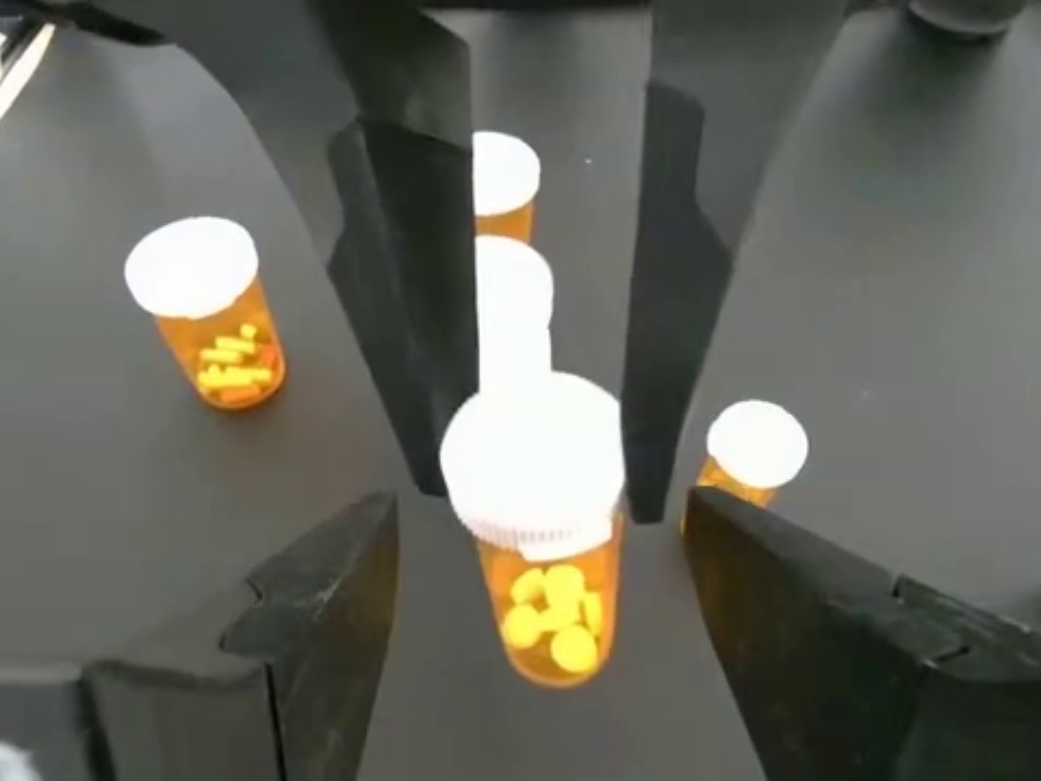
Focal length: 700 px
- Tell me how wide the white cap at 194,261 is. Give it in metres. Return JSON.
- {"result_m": 0.044}
